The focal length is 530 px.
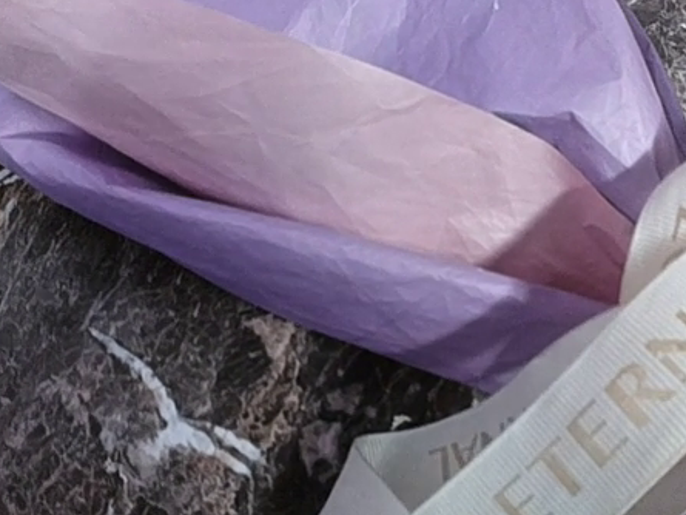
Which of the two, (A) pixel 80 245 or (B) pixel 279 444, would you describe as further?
(A) pixel 80 245

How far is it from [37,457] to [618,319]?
0.531 feet

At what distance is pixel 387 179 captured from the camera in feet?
0.364

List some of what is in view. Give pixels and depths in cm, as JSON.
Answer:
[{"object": "ribbon", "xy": [631, 404], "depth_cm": 6.9}]

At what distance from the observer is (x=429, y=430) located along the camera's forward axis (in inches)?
4.64

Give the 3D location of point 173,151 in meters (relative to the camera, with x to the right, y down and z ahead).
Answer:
(-0.037, -0.023, 0.111)

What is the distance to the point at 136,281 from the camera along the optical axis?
6.45 inches

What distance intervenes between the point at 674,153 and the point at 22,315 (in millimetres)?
201

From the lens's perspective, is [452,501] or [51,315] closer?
[452,501]

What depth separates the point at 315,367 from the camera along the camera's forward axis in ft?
0.481

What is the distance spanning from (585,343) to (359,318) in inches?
2.13

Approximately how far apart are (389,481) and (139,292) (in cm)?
10.0

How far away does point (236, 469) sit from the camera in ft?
0.443

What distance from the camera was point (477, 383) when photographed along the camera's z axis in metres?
0.128

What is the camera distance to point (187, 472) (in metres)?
0.135

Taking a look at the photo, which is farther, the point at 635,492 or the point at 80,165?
the point at 80,165

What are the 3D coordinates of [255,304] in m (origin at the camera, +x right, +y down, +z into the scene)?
(-0.025, 0.013, 0.147)

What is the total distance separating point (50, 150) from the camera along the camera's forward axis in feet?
0.410
